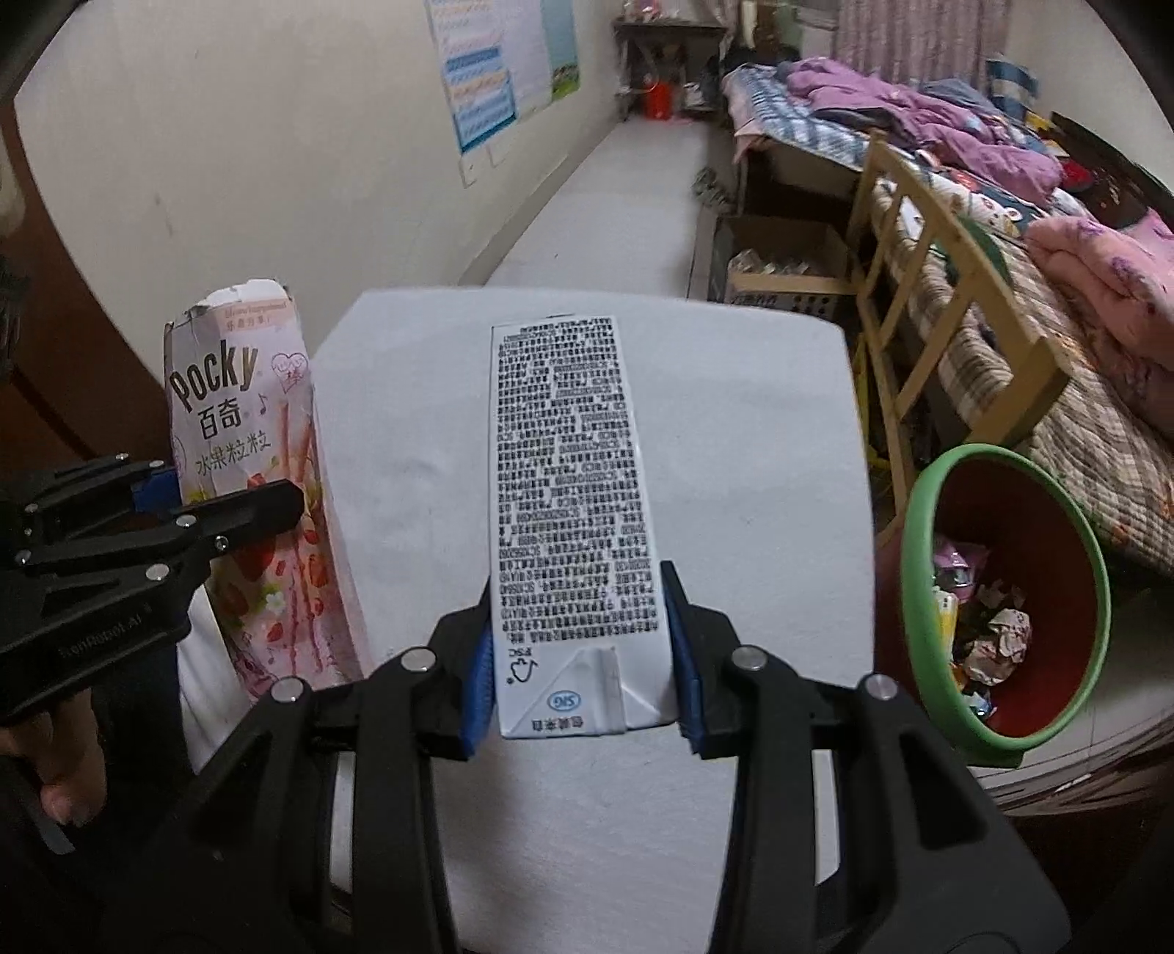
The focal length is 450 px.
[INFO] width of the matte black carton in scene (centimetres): can't see any matte black carton
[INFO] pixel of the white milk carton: (569, 470)
